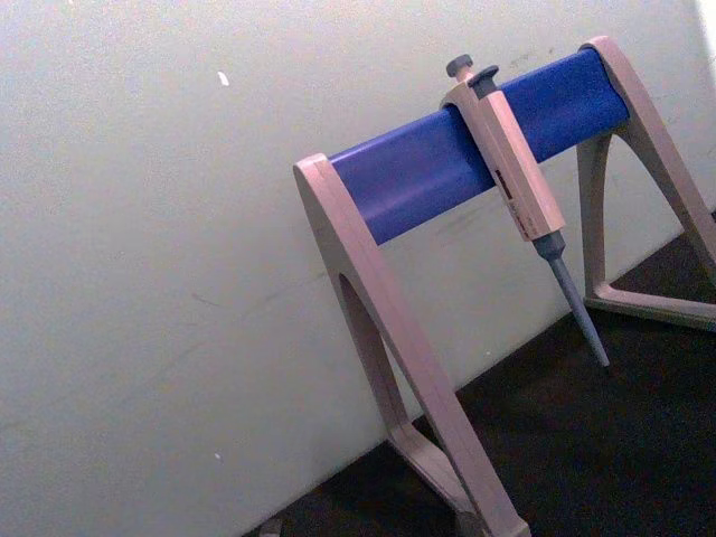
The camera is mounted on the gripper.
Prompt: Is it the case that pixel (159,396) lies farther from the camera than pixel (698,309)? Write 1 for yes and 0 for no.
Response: 1

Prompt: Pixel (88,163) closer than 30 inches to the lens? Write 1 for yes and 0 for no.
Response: 1

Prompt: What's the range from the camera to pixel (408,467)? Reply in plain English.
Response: The distance from the camera to pixel (408,467) is 12.3 inches.

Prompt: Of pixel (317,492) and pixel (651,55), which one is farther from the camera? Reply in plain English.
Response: Given pixel (651,55) and pixel (317,492), the farther one from the lens is pixel (651,55).

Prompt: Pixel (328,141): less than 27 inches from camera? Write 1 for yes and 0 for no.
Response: 1

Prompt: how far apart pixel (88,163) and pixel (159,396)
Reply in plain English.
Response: Between pixel (88,163) and pixel (159,396), the distance is 7.3 inches.

